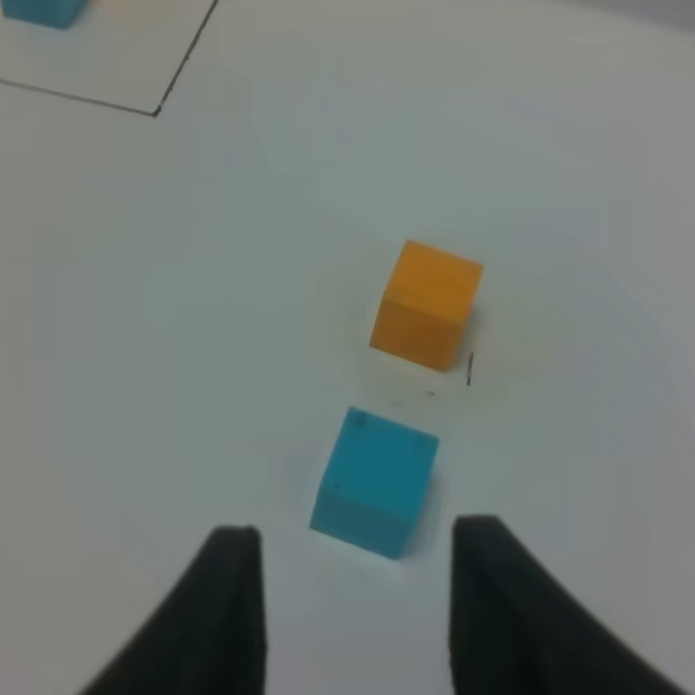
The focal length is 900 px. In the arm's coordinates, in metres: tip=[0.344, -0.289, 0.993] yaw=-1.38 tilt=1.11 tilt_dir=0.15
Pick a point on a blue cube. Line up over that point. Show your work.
Blue cube: at (375, 478)
Going straight down, the gripper lands: below the image
Offset right in the image ≈ 0.044 m
Offset up in the image ≈ 0.137 m
Image right, in the arm's axes = (cos(yaw), sin(yaw)) = (cos(-1.38), sin(-1.38)) = (0.190, -0.982)
Image up, in the arm's axes = (-sin(yaw), cos(yaw)) = (0.982, 0.190)
Move = offset right · image right + offset up · image up = 0.044 · (0.190, -0.982) + 0.137 · (0.982, 0.190) = (0.143, -0.017) m
Goal = tip + move = (0.344, -0.289) + (0.143, -0.017) = (0.487, -0.306) m
Length of the move = √(0.143² + (-0.017)²) = 0.144 m
Already lined up (within 0.02 m)? 0.144 ≥ 0.02, so no
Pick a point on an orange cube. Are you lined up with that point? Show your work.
Orange cube: at (429, 304)
Going straight down, the gripper lands: below the image
Offset right in the image ≈ 0.074 m
Offset up in the image ≈ 0.228 m
Image right, in the arm's axes = (cos(yaw), sin(yaw)) = (cos(-1.38), sin(-1.38)) = (0.190, -0.982)
Image up, in the arm's axes = (-sin(yaw), cos(yaw)) = (0.982, 0.190)
Move = offset right · image right + offset up · image up = 0.074 · (0.190, -0.982) + 0.228 · (0.982, 0.190) = (0.238, -0.029) m
Goal = tip + move = (0.344, -0.289) + (0.238, -0.029) = (0.582, -0.318) m
Length of the move = √(0.238² + (-0.029)²) = 0.240 m
Lined up (within 0.02 m)? 0.240 ≥ 0.02, so no
